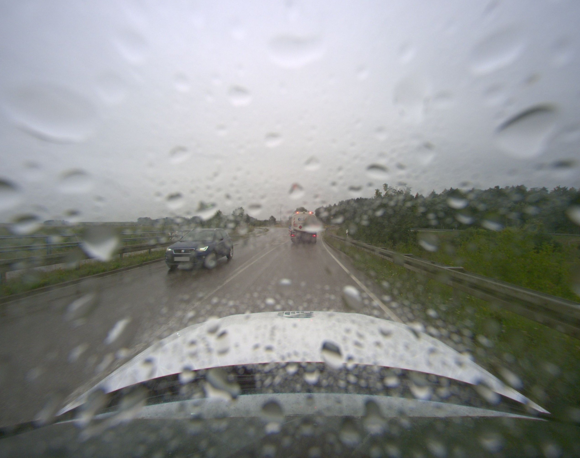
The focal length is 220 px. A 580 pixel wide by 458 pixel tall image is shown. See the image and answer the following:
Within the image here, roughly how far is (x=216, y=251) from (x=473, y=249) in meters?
8.96

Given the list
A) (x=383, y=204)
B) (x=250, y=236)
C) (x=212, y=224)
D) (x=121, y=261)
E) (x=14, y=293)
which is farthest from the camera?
(x=212, y=224)

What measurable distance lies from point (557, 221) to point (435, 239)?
4622cm

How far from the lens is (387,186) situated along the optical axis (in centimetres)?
1779

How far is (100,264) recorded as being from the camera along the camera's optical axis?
8.75 meters

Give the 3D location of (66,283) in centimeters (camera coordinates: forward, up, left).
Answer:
(642, -155, 639)

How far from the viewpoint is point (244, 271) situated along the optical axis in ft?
24.8

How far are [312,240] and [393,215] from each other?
7.10 metres

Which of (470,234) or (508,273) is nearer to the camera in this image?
(508,273)

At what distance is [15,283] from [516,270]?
1292 cm

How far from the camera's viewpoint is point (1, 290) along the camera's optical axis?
534 cm

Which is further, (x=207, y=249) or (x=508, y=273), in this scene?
(x=207, y=249)

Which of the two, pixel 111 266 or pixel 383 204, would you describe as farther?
pixel 383 204

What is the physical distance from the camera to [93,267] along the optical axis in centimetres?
829

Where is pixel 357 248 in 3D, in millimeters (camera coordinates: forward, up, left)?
(11071, -974, -3385)

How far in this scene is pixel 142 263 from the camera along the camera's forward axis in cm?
971

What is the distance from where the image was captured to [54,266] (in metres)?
7.22

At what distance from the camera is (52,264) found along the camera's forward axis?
6662mm

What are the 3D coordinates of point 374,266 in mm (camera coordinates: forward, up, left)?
(7435, -1258, -2865)

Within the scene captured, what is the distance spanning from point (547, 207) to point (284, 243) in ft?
334

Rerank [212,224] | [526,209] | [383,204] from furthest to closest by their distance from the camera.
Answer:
[526,209], [212,224], [383,204]

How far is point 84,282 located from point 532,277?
1237 cm

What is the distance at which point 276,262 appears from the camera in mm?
9597
